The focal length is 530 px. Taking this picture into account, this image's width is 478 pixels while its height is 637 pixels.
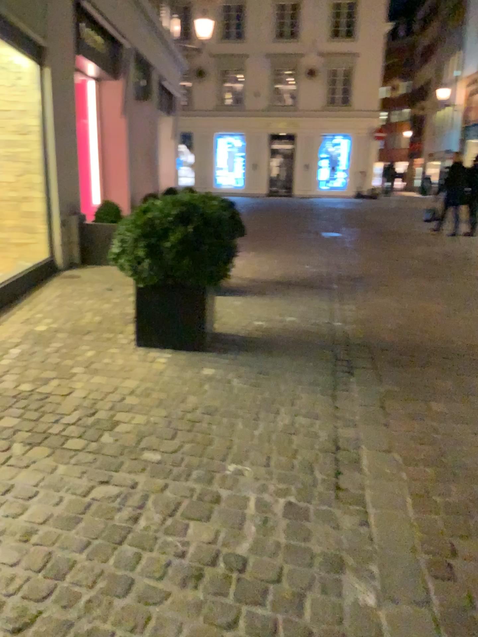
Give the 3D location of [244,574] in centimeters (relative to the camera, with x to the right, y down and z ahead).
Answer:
(2, 83, 167)

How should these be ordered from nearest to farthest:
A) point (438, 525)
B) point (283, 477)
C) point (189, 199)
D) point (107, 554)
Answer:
point (107, 554) < point (438, 525) < point (283, 477) < point (189, 199)

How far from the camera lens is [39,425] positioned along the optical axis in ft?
8.22

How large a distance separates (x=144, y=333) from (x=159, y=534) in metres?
1.97

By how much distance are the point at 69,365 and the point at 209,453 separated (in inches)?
50.7

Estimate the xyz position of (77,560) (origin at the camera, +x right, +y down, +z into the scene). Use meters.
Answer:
(-0.51, 0.78, 1.68)

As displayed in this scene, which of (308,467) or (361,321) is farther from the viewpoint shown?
(361,321)

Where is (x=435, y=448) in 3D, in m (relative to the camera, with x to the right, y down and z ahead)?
(0.93, 0.64, 2.50)

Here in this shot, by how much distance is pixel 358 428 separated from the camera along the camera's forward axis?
2.68m

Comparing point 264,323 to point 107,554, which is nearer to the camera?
point 107,554

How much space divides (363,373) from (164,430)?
1429mm

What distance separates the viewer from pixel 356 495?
2.13 m

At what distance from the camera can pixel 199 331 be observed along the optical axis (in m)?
3.58

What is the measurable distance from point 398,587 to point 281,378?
1681 millimetres

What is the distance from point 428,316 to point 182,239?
2.41m

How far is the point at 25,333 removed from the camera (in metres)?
3.82

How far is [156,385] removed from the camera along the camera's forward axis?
3033mm

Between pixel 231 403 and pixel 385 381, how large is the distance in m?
1.01

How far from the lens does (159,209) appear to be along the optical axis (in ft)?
11.3

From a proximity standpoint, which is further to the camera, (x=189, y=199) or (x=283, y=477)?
(x=189, y=199)

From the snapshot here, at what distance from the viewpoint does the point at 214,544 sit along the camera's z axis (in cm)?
179

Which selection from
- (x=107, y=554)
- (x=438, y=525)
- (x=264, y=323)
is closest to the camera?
(x=107, y=554)

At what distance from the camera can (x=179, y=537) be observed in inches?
71.2
